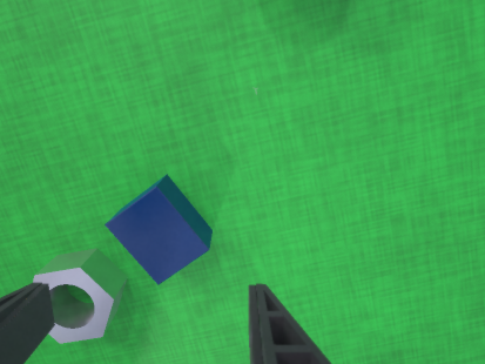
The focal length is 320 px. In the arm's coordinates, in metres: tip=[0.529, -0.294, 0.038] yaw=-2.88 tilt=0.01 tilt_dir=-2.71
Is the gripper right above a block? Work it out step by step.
Block: at (161, 230)
Where the gripper would land: (173, 248)
Error right in the picture ≈ -0.005 m
Error up in the picture ≈ 0.009 m
Picture right, in the arm's axes = (cos(yaw), sin(yaw)) = (cos(-2.88), sin(-2.88)) = (-0.966, -0.259)
Picture up, in the arm's axes = (-sin(yaw), cos(yaw)) = (0.259, -0.966)
Move = error right · picture right + error up · picture up = -0.005 · (-0.966, -0.259) + 0.009 · (0.259, -0.966) = (0.007, -0.007) m
New position = tip + move = (0.529, -0.294) + (0.007, -0.007) = (0.536, -0.301) m
Distance to move = √(0.007² + (-0.007)²) = 0.010 m
Lined up (within 0.02 m)? 0.010 < 0.02, so yes
